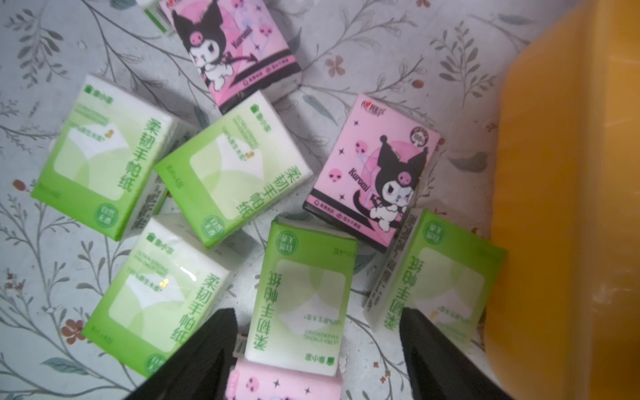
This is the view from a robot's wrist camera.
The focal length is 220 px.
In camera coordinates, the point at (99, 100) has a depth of 12.3 cm.
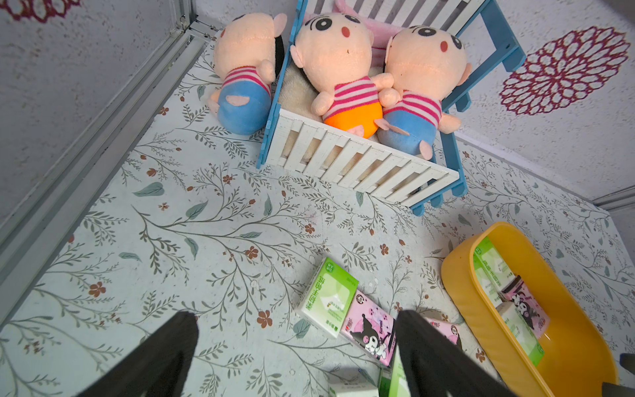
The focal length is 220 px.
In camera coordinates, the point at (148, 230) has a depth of 26.6 cm.
